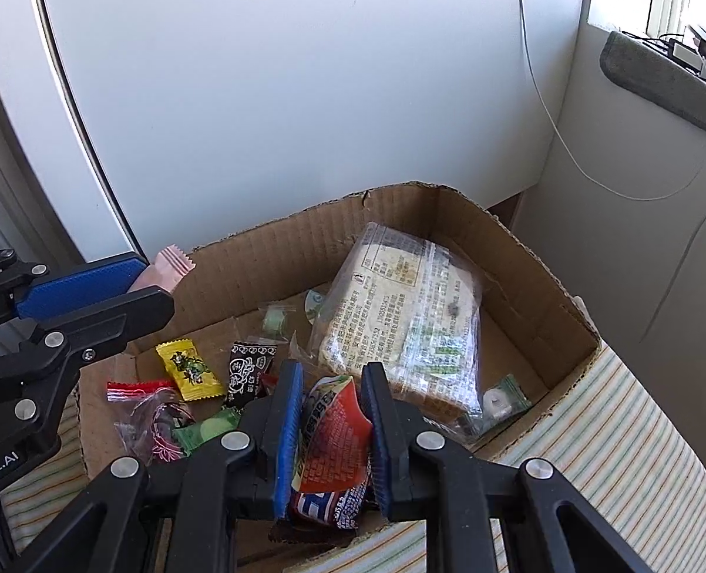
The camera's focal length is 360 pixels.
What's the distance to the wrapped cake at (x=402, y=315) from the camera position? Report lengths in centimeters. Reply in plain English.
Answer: The wrapped cake at (x=402, y=315) lies at roughly 17.6 centimeters from the camera.
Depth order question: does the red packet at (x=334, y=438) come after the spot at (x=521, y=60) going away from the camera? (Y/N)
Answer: N
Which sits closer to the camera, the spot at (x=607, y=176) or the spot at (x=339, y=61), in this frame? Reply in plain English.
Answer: Of the spot at (x=607, y=176) and the spot at (x=339, y=61), nearest the camera position is the spot at (x=339, y=61).
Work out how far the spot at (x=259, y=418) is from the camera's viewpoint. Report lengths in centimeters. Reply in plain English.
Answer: The spot at (x=259, y=418) lies at roughly 8.8 centimeters from the camera.
